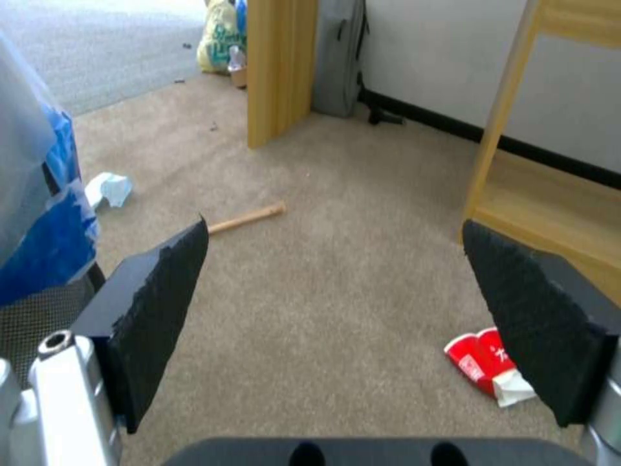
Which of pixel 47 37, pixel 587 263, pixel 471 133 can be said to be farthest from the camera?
pixel 47 37

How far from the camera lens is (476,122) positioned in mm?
1249

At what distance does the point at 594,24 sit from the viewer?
1.763ft

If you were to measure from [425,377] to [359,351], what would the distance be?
0.380 feet

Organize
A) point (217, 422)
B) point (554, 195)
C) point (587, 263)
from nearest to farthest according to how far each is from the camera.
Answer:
point (217, 422)
point (587, 263)
point (554, 195)

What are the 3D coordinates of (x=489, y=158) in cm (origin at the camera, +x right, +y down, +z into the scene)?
(39.5, -12.6, 69.6)

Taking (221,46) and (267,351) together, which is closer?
(267,351)

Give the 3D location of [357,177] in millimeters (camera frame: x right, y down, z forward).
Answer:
(141, -132, 978)

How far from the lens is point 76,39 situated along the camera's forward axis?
167.6 cm

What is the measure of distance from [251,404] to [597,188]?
3.478 ft

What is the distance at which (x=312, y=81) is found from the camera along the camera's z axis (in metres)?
1.275

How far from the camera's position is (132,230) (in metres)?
0.714

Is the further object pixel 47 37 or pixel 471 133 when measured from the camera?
pixel 47 37

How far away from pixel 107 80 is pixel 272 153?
85.2 cm

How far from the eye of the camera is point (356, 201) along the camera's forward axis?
2.908 feet

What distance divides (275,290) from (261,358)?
0.414ft

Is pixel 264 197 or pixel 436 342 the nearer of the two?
pixel 436 342

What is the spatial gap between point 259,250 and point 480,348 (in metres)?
0.462

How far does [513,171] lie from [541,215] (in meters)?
0.181

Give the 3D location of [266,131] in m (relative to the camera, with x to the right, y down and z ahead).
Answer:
(-0.156, -0.261, 1.071)

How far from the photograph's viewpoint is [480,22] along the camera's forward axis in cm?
114.3

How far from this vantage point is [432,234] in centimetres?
81.8

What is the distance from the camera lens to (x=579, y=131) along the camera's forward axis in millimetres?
1109
